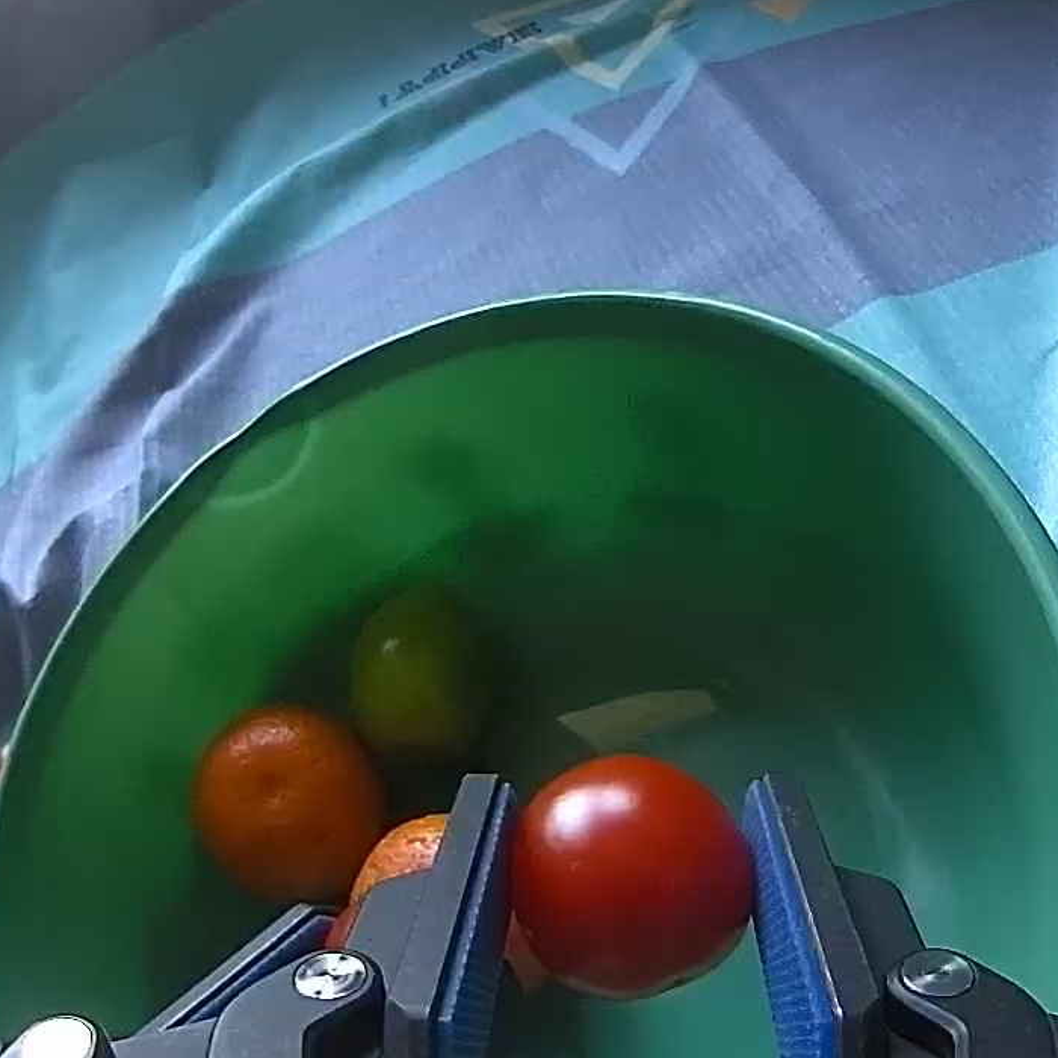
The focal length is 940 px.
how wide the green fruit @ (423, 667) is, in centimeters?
~3.3cm

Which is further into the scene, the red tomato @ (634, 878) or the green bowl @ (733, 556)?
the green bowl

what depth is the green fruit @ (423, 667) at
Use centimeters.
~20.5cm

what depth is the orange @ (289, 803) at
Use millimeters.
~186mm

